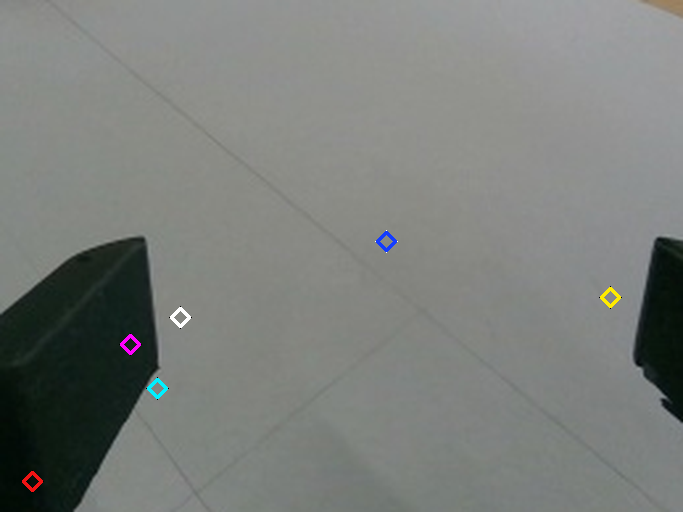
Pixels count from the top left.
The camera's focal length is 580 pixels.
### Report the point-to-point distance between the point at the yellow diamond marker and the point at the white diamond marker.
6.1 inches

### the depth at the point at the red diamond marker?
2.6 inches

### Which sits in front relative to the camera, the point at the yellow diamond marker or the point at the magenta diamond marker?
the point at the magenta diamond marker

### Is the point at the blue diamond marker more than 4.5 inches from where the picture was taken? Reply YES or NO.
YES

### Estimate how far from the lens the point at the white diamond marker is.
7.7 inches

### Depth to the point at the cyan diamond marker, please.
7.0 inches

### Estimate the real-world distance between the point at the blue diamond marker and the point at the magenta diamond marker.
5.8 inches

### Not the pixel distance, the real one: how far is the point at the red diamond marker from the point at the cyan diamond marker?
4.6 inches

